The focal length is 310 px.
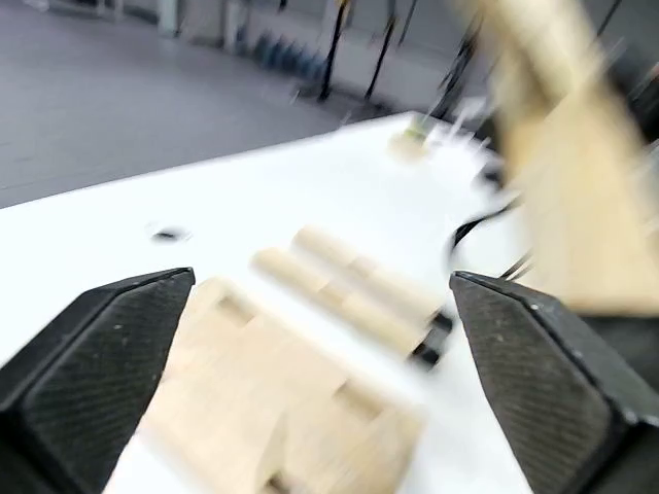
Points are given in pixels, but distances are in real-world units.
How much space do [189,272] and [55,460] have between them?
0.058 m

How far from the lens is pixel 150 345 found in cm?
7.9

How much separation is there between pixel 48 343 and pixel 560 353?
91mm

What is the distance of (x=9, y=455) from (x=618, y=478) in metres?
0.093

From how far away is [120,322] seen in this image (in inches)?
2.65

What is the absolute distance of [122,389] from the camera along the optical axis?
6.7 cm

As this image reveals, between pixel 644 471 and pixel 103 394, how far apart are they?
93 millimetres

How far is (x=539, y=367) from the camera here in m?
0.060

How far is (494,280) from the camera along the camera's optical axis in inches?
3.29

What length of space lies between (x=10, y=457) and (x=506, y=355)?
9.1cm

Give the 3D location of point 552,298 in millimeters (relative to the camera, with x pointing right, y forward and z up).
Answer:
(49, 68, -8)

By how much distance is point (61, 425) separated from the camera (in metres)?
0.051

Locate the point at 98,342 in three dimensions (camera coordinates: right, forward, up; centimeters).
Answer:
(-4.5, 6.1, -1.5)

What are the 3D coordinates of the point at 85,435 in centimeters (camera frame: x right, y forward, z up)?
(-4.4, 5.6, -3.1)

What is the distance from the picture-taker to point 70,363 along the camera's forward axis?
54mm

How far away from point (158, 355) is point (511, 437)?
0.089 meters

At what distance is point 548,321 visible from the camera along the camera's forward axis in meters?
0.060

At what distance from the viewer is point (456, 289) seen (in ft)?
0.322
